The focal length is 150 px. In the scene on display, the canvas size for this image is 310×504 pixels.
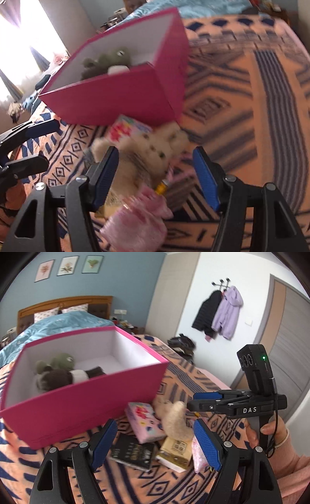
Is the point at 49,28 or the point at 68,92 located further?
the point at 49,28

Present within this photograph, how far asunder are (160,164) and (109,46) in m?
0.37

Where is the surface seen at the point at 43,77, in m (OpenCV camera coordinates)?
(-1.935, -0.781, 1.927)

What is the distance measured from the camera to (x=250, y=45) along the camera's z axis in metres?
0.25

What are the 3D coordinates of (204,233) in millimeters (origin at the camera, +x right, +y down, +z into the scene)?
(52, 115, 121)

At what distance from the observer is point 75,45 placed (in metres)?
2.08

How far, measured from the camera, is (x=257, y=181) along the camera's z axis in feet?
0.42

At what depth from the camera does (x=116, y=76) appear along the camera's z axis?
151mm

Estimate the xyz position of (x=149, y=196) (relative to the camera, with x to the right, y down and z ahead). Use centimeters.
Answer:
(-0.5, 6.4, 12.5)

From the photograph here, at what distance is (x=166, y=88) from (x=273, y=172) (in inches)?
6.34

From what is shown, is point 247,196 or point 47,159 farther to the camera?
point 47,159

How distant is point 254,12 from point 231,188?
2.545 feet

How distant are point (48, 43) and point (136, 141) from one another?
282.0 centimetres

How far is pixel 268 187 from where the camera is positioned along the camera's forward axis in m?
0.06

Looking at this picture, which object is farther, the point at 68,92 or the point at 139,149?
the point at 68,92

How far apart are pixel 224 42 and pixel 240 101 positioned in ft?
0.62

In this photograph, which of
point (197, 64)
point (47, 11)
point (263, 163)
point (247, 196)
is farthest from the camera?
point (47, 11)

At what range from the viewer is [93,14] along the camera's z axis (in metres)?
2.05

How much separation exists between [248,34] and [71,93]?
1.371 feet

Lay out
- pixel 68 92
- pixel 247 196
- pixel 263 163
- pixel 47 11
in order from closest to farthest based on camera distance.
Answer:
1. pixel 247 196
2. pixel 263 163
3. pixel 68 92
4. pixel 47 11

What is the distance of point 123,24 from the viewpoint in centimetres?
30.6

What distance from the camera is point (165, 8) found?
1.10 meters

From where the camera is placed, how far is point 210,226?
12.3 cm
